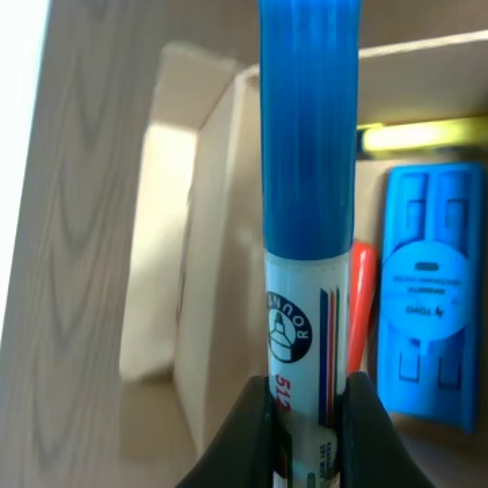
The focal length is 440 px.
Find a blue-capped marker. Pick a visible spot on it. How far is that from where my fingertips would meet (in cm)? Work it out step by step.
Where the fingertips would meet: pixel (293, 400), depth ≈ 9.5 cm
Blue-capped marker: pixel (309, 27), depth ≈ 6.1 cm
Forward = object depth − fingertip depth = 6.1 − 9.5 = -3.4 cm
Right of the fingertips ≈ 0.3 cm
Down from the fingertips ≈ -6.4 cm
Straight-line distance = √(forward² + right² + down²) = √((-3.4)² + 0.3² + (-6.4)²) = 7.3 cm
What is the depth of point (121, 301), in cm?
38.5
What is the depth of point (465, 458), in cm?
22.0
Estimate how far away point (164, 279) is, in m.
0.338
